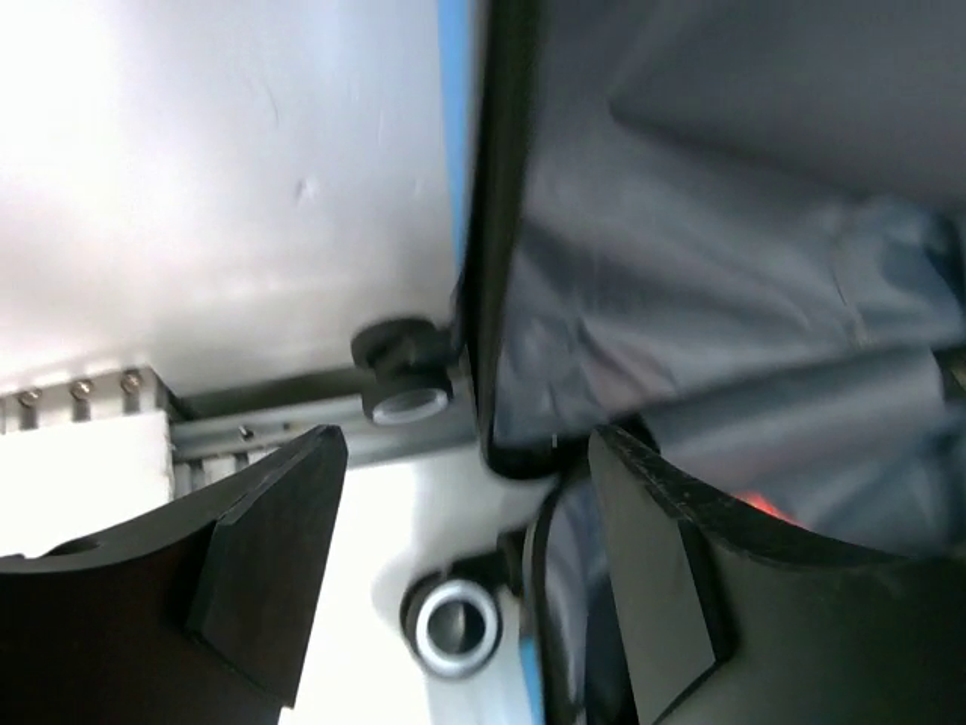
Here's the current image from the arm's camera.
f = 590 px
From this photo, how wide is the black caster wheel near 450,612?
Roughly 2.3 inches.
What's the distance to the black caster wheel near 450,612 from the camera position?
Roughly 13.6 inches.
